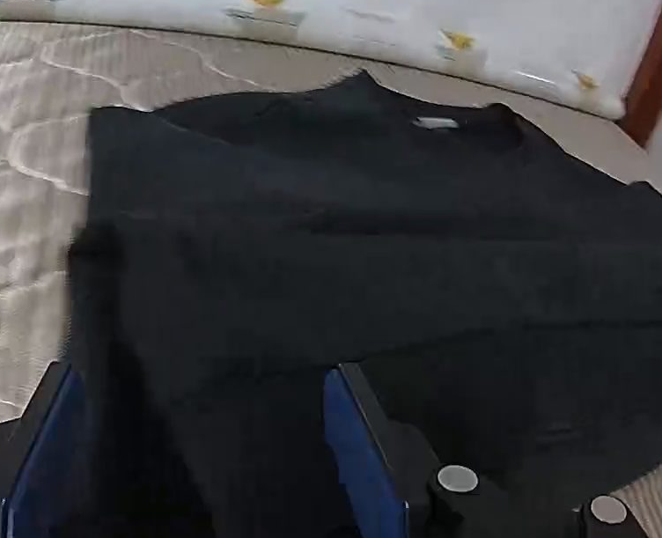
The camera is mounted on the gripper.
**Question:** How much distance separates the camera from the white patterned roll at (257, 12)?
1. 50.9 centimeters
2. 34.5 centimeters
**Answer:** 1

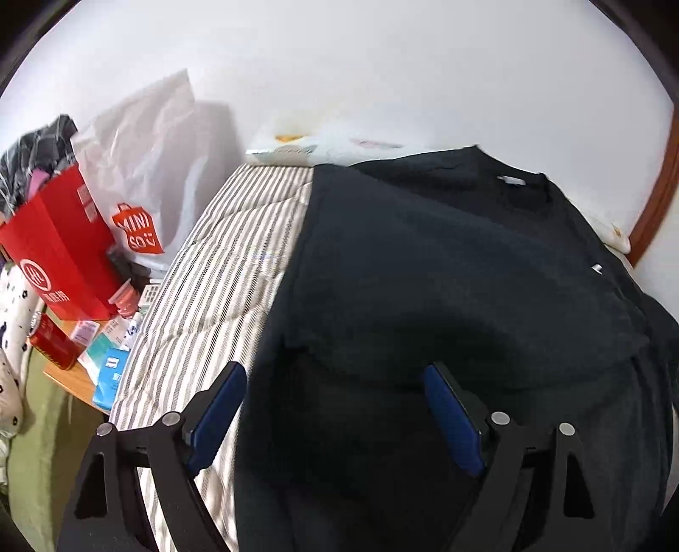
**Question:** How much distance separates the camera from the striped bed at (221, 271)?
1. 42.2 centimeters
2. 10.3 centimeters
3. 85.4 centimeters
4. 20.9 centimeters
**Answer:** 4

